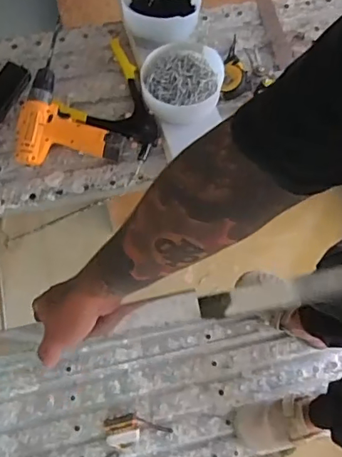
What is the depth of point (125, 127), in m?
0.984
